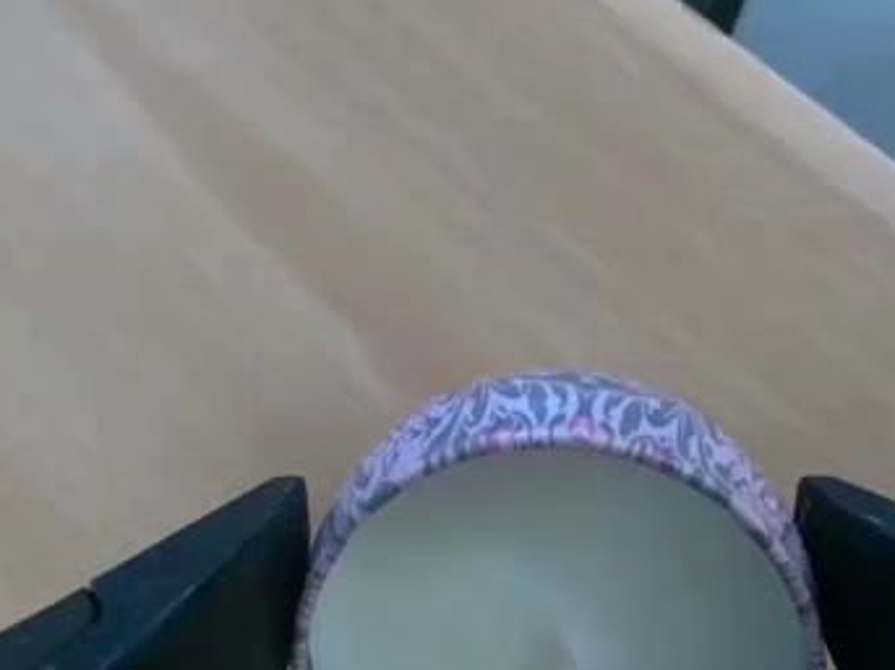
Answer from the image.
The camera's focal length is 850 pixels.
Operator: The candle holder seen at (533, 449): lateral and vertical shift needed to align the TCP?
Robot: You'd go 0.6 cm left and 1.6 cm up.
